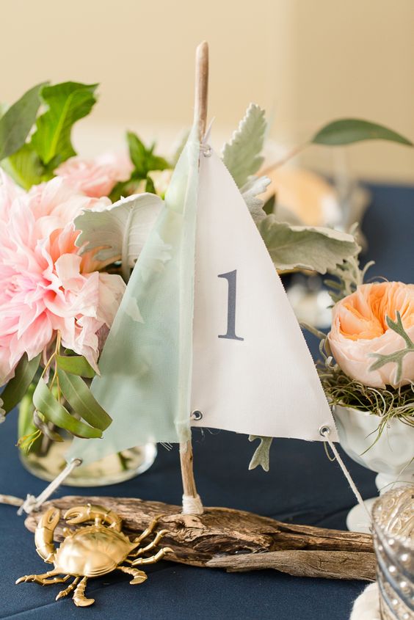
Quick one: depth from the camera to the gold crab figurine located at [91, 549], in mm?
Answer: It's roughly 774 mm from the lens.
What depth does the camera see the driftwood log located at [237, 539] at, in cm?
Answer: The driftwood log located at [237, 539] sits about 78.1 cm away.
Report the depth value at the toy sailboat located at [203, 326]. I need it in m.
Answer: Somewhere near 0.770 m.
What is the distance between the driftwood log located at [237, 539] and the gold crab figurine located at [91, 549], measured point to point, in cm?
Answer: My estimate is 10.3 cm.
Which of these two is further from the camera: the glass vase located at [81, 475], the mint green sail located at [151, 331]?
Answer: The glass vase is deeper.
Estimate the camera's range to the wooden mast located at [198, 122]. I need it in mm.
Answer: I'd say 749 mm.
